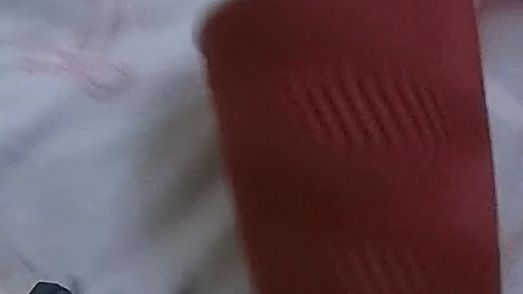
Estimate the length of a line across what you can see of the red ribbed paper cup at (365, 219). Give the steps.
Real size ≈ 6.6 cm
Endpoints: (244, 245), (493, 192)
Apparent size = sqrt((493 - 244)^2 + (245 - 192)^2) = 255 px
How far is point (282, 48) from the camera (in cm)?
12.8
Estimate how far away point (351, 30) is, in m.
0.125
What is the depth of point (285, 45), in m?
0.127
